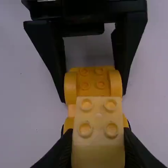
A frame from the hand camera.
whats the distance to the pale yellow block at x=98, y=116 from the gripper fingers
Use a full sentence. Measured at the fingertips, my distance to the pale yellow block at x=98, y=116 is 1.4 centimeters.
